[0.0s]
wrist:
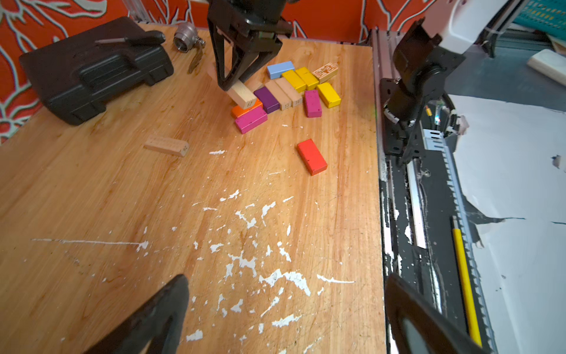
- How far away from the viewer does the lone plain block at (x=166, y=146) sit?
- Estimated at 365 millimetres.
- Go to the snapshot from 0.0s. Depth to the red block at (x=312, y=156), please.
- About 351 millimetres from the camera.
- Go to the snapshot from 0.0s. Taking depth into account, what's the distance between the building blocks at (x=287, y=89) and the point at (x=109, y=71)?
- About 371 millimetres apart.
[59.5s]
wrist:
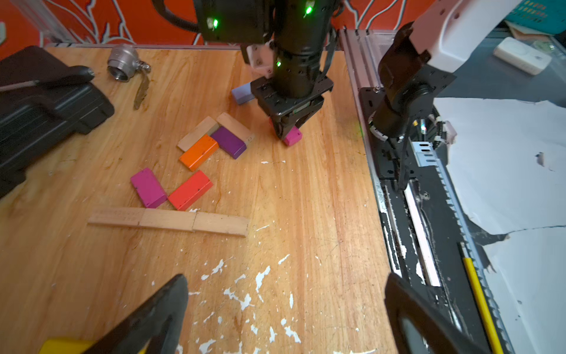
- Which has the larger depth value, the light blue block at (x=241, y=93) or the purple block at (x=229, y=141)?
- Farther: the light blue block
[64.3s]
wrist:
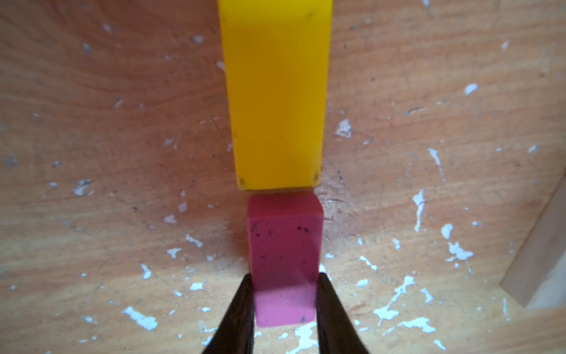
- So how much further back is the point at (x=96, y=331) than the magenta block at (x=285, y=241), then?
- It's 27 millimetres farther away.
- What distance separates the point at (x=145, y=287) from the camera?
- 94 millimetres from the camera.
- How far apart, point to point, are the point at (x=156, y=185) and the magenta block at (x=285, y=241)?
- About 53 millimetres.
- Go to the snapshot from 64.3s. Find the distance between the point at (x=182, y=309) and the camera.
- Estimated at 103 millimetres.
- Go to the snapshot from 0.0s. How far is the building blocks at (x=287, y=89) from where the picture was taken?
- The building blocks at (x=287, y=89) sits about 433 millimetres away.
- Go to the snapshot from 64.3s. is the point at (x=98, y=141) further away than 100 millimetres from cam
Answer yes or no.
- No.
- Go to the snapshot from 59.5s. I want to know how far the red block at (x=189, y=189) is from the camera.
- About 304 millimetres from the camera.
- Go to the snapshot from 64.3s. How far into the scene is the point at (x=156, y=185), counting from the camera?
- Roughly 76 millimetres from the viewpoint.
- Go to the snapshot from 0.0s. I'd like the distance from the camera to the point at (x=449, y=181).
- Around 341 millimetres.
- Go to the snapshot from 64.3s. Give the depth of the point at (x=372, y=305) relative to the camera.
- It's 119 millimetres away.
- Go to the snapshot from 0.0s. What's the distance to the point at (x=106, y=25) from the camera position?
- Depth: 461 millimetres.
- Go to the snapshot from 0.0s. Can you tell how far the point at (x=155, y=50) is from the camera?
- I'd estimate 423 millimetres.
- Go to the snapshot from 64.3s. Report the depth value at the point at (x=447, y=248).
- Roughly 107 millimetres from the viewpoint.
